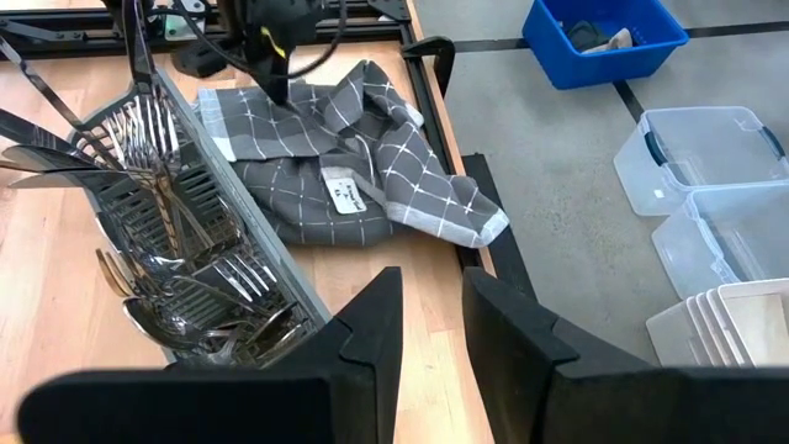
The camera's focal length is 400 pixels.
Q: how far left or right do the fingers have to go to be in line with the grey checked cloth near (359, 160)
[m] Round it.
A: left 0.05
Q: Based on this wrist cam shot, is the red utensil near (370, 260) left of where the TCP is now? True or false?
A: not in this picture
